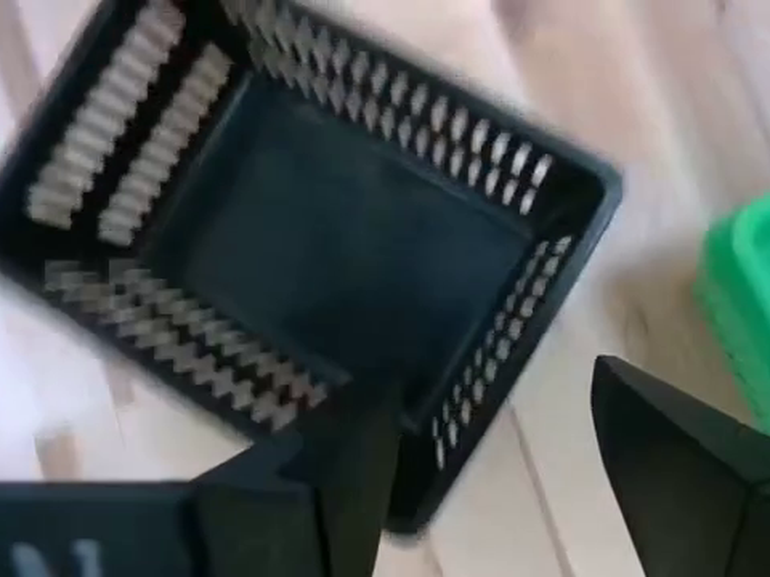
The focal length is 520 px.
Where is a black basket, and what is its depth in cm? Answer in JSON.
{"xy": [305, 226], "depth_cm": 19.8}
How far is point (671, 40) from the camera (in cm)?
18.8
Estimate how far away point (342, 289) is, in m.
0.195
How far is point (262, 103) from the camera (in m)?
0.202
